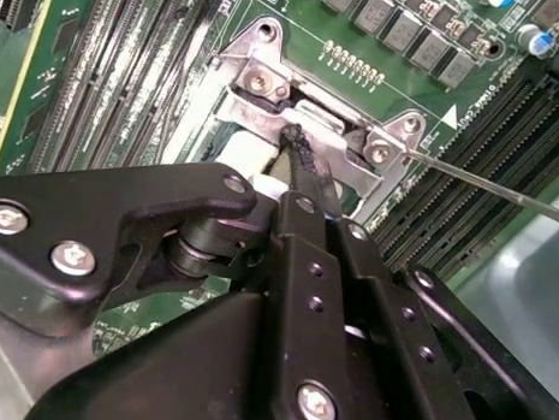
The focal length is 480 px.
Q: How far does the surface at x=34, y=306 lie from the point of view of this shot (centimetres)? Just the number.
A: 6.7
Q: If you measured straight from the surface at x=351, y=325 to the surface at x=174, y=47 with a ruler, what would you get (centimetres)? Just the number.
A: 9.8
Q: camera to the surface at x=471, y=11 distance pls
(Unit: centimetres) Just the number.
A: 14.1
